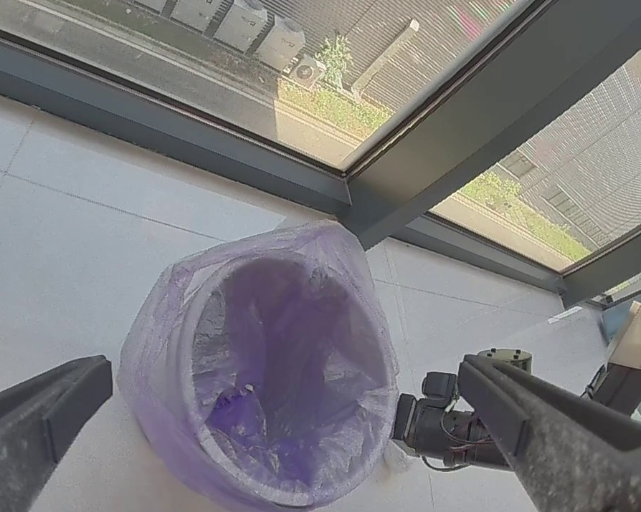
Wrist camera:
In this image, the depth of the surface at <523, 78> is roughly 0.516 m.
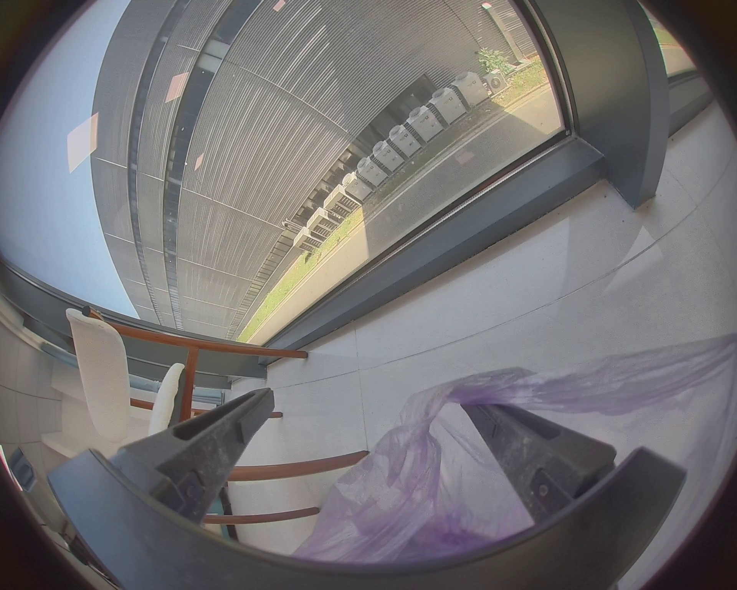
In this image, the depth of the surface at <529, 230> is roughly 0.263 m.
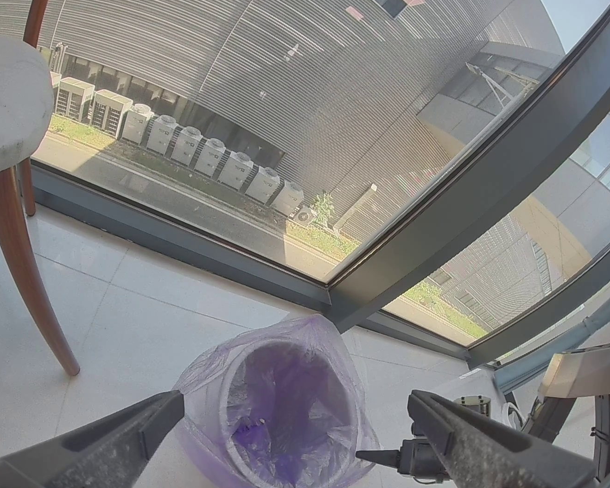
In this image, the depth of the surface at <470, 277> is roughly 0.917 m.
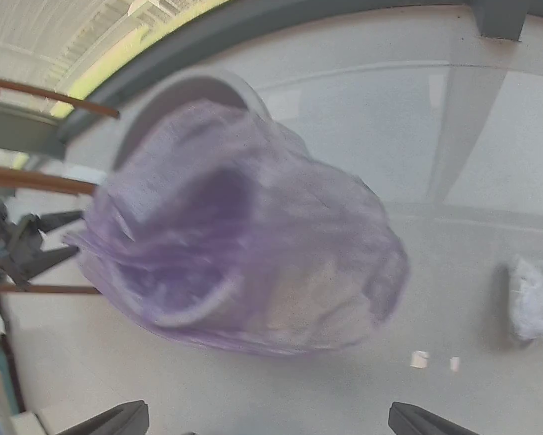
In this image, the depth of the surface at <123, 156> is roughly 0.264 m.
